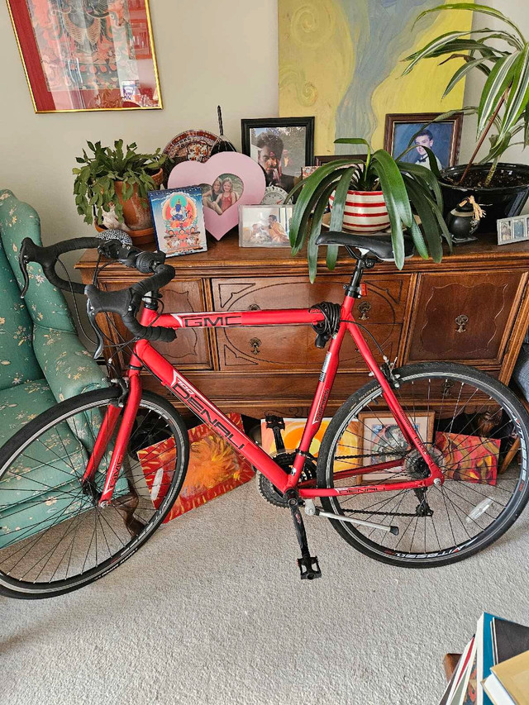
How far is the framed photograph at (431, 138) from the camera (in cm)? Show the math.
Edge pixels: (383, 141), (460, 141)
Physical size: about 26.9 cm
Apparent size = 460 - 383 = 77 px
Focal length: about 470 px
Distance from the camera = focal length * physical size / apparent size = 470 * 26.9 / 77 = 164.2 cm
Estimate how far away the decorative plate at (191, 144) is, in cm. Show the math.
Edge pixels: (168, 142), (214, 146)
Physical size: about 16.8 cm
Apparent size = sqrt((214 - 168)^2 + (146 - 142)^2) = 46 px
Distance from the camera = focal length * physical size / apparent size = 470 * 16.8 / 46 = 171.7 cm
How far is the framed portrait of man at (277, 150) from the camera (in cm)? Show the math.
Edge pixels: (288, 117), (288, 193)
Physical size: about 26.7 cm
Apparent size = 193 - 117 = 76 px
Distance from the camera = focal length * physical size / apparent size = 470 * 26.7 / 76 = 165.1 cm
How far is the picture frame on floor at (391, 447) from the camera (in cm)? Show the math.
Edge pixels: (360, 443), (431, 443)
Physical size: about 27.4 cm
Apparent size = 431 - 360 = 71 px
Distance from the camera = focal length * physical size / apparent size = 470 * 27.4 / 71 = 181.4 cm
